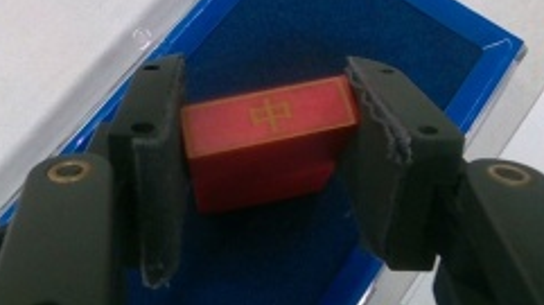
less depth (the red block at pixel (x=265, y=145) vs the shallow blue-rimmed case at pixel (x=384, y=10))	the red block
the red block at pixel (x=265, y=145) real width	1.4 inches
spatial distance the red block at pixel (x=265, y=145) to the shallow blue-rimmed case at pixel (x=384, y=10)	2.9 inches
